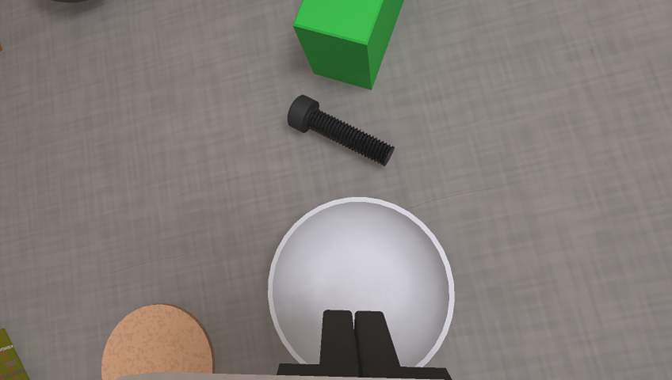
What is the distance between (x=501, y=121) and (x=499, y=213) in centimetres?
6.5

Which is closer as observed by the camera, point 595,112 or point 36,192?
point 595,112

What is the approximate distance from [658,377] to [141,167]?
0.38m

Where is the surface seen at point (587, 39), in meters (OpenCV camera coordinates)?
(0.176, -0.105, 0.250)

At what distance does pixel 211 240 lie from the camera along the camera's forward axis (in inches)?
10.55

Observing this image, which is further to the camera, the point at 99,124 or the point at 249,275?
the point at 99,124

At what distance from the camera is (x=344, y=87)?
0.885 feet

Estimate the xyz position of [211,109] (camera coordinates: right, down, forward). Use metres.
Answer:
(-0.099, -0.064, 0.283)

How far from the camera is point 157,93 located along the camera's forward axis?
0.29m

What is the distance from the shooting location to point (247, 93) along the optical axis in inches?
11.04

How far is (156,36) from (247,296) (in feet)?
0.75

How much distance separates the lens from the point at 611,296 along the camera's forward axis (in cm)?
22.6

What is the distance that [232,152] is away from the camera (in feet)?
0.90

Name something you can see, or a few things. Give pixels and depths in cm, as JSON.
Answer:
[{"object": "coaster", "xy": [158, 343], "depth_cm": 25.9}, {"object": "bowl", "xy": [361, 275], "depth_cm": 24.5}, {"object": "bolt", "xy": [336, 130], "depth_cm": 24.7}]

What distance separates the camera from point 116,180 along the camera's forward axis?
0.29 metres

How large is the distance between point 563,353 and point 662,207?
4.45 inches

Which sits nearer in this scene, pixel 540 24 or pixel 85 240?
pixel 540 24

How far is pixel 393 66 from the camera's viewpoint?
0.875ft
